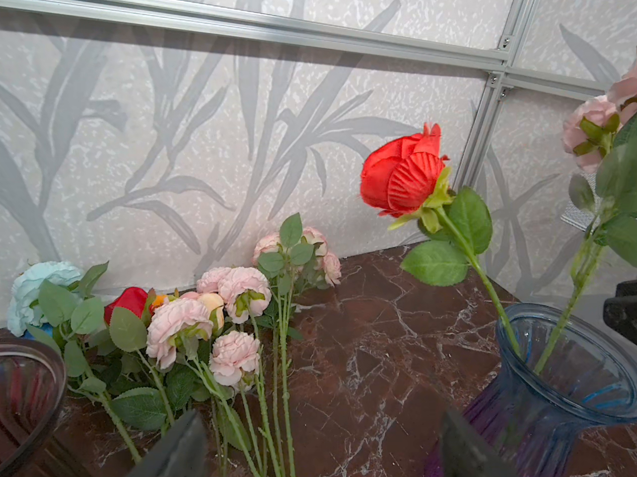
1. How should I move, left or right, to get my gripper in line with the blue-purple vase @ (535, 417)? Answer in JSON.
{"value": "right"}
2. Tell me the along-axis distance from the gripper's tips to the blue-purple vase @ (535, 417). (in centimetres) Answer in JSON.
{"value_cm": 10.2}
